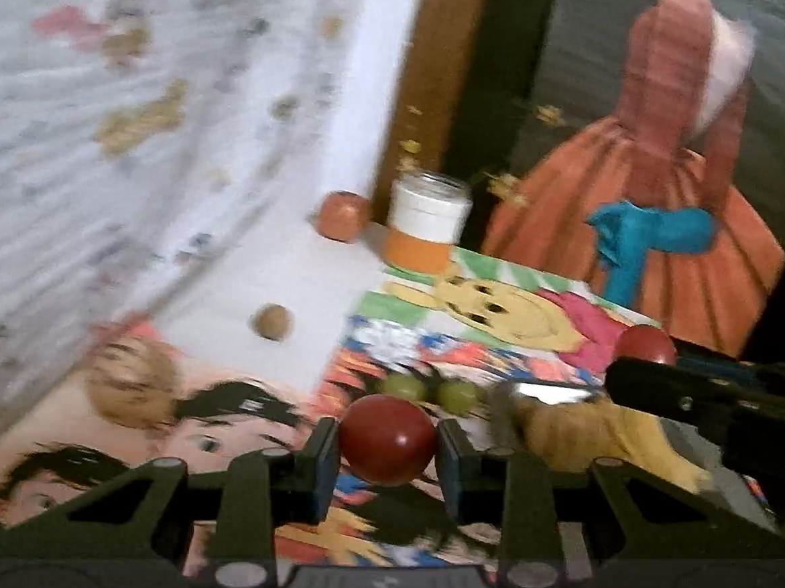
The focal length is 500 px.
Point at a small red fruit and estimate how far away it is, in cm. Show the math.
Position in the image: (387, 438)
Edges: (341, 417), (429, 461)
Apparent size = √((429 - 341)² + (461 - 417)²) = 98 px
True size ≈ 3.0 cm
Depth = focal length · true size / apparent size = 500 · 3.0 / 98 = 15.3 cm
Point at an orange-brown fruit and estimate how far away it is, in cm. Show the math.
Position in the image: (344, 215)
Edges: (329, 239), (352, 193)
Apparent size = √((352 - 329)² + (239 - 193)²) = 51 px
True size ≈ 6.2 cm
Depth = focal length · true size / apparent size = 500 · 6.2 / 51 = 60.8 cm
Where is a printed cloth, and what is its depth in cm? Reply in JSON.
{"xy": [47, 82], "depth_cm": 14.5}
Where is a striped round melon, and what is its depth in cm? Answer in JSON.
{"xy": [131, 390], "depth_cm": 22.7}
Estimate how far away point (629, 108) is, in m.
0.71
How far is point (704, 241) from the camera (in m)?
0.77
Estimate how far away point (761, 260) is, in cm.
75.4
